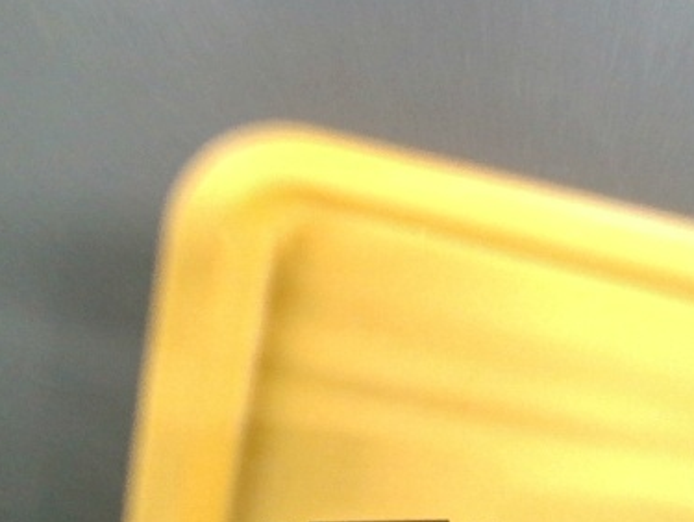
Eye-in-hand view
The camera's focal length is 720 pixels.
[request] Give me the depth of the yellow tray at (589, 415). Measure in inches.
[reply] 9.3 inches
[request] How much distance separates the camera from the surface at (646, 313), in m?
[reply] 0.227 meters
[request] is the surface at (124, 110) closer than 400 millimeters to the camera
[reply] yes
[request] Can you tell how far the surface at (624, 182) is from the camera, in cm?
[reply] 22.2 centimeters
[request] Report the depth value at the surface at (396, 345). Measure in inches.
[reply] 9.6 inches
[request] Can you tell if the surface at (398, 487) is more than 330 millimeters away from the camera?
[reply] no
